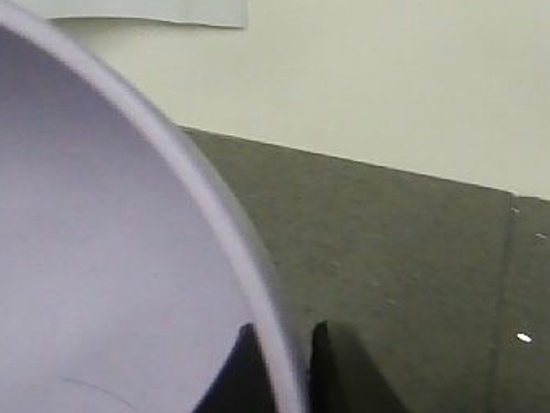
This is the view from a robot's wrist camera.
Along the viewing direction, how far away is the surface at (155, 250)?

Depth: 14 centimetres.

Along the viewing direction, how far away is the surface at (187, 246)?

Depth: 13 centimetres.

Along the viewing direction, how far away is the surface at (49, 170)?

Depth: 14 centimetres.

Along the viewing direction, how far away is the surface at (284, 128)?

Depth: 70 centimetres.

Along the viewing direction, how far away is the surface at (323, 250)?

Depth: 61 centimetres.

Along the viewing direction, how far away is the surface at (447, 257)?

Depth: 61 centimetres.

